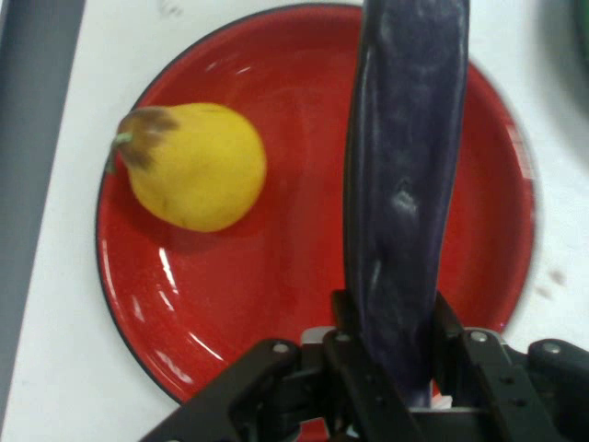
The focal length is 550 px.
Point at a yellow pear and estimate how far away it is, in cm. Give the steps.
Location: (193, 166)
Edges: (116, 134), (261, 188)
Size in the image = sqrt((261 - 116)^2 + (188 - 134)^2) = 155 px
Real size: about 8.1 cm
Depth = focal length * real size / size in the image = 550 * 8.1 / 155 = 28.7 cm
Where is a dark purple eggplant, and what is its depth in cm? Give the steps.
Location: (406, 175)
Edges: (345, 189), (448, 201)
Size in the image = sqrt((448 - 345)^2 + (201 - 189)^2) = 104 px
Real size: about 3.0 cm
Depth = focal length * real size / size in the image = 550 * 3.0 / 104 = 15.9 cm
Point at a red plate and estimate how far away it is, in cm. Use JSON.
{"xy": [286, 277], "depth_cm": 33.5}
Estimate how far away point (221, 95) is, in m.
0.332
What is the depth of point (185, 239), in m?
0.346
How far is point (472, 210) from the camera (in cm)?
30.9
